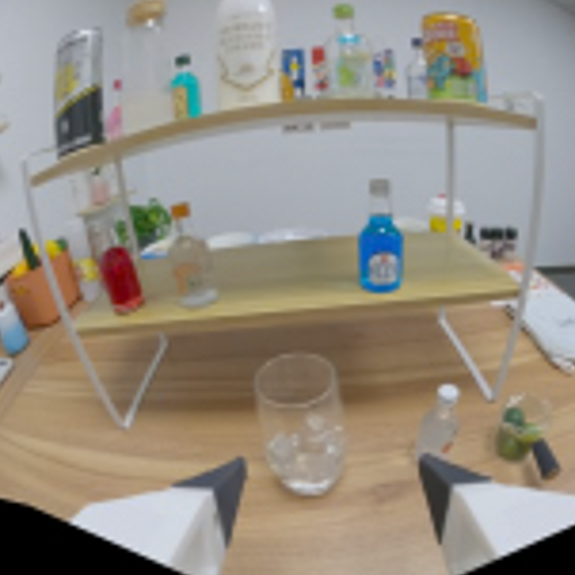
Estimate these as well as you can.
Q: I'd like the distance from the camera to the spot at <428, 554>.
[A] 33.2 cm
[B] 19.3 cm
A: B
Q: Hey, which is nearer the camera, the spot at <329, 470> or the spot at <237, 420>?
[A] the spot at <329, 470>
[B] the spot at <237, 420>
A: A
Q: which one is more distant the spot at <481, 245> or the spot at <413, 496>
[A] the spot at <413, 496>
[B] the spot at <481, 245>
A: B
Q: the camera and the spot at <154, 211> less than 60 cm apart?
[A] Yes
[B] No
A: B
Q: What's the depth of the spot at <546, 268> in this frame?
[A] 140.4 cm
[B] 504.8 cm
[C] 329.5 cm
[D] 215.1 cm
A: D
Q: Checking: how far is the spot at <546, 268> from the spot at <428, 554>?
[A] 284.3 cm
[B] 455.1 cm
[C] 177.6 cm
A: A
